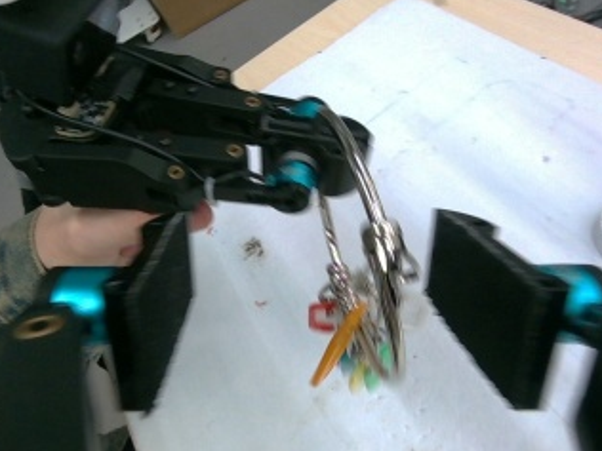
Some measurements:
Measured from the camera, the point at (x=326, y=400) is 30.8 centimeters away.
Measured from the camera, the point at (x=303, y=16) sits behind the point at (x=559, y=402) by 135.2 centimeters.
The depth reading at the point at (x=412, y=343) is 31.5 centimeters.
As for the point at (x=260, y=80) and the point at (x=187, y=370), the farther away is the point at (x=260, y=80).
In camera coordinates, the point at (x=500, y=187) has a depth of 36.1 centimeters.
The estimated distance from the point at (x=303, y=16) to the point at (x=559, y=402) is 165.4 centimeters.
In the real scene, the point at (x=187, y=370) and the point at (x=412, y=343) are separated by 18.4 centimeters, point to point.
